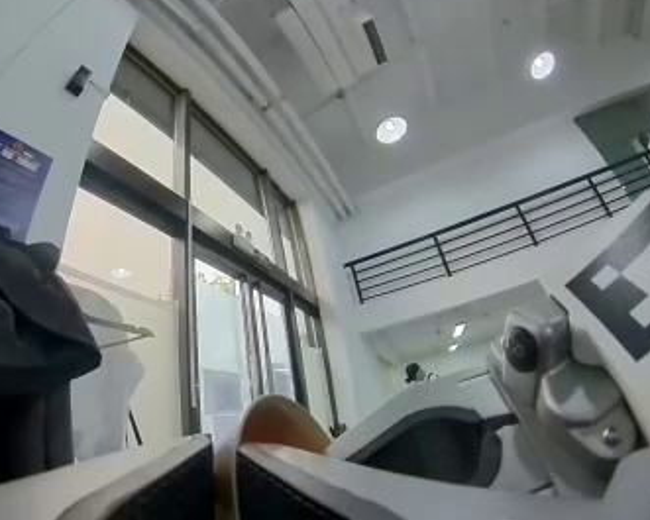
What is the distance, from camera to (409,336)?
5.896 m

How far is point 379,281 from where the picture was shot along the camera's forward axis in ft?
18.367

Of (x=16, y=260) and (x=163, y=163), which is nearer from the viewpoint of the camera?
(x=16, y=260)

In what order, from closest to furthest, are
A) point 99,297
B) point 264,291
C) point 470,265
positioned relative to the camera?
point 99,297
point 264,291
point 470,265

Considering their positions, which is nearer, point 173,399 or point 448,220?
point 173,399

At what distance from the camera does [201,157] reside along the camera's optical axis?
113.90 inches

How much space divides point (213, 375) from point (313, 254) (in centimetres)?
319.3

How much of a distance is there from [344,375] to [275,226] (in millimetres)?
2227

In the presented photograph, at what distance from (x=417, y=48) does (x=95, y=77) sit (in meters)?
5.077

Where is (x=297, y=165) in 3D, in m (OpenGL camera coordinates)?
(-0.403, 1.560, -4.891)

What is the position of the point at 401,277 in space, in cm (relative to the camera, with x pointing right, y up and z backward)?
(137.2, -30.2, -552.4)

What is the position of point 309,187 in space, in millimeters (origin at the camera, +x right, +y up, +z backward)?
(-244, 1277, -5276)

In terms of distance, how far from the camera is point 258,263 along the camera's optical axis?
9.488ft

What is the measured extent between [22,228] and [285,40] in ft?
13.641

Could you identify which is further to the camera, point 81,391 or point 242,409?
point 242,409

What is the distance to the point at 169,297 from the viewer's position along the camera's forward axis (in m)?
1.728

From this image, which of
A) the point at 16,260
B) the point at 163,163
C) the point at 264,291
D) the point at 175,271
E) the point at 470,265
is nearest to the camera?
the point at 16,260

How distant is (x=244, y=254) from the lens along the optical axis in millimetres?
2690

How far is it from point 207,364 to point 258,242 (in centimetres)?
187.6

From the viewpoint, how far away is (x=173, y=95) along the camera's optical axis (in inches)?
112.89

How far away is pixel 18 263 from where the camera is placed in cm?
36.1

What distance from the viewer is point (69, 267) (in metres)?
1.090

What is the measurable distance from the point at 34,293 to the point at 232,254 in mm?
2204
